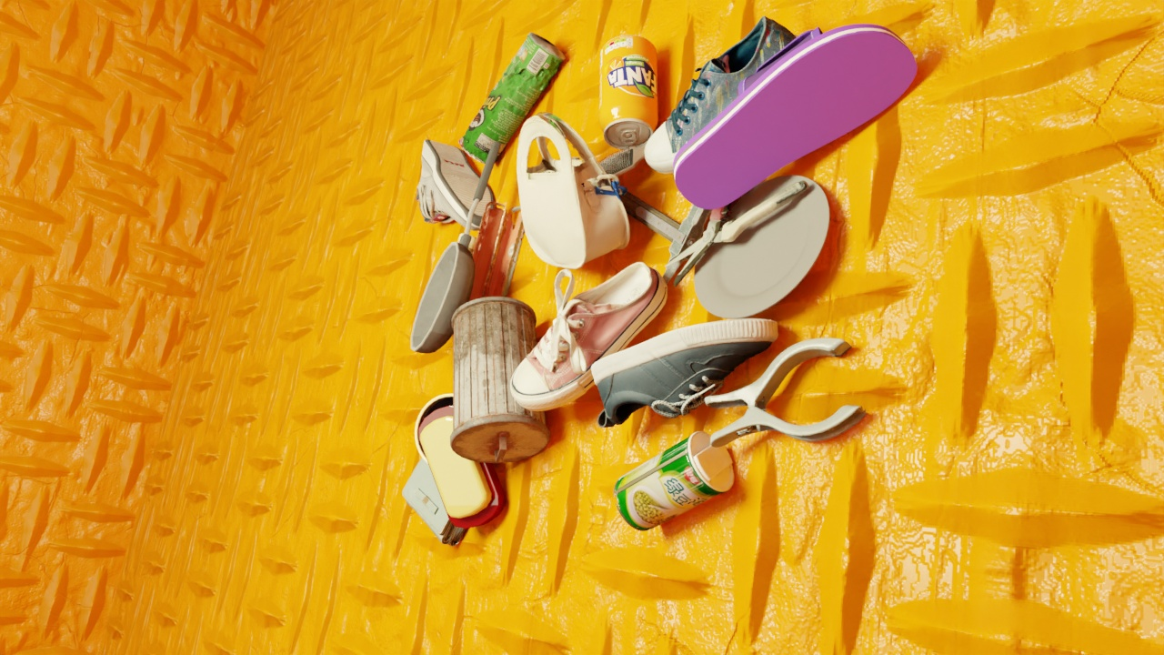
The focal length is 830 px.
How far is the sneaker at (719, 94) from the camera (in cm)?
99.2
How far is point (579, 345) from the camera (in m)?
0.966
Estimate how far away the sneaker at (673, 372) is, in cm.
91.4
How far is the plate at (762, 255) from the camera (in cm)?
91.5
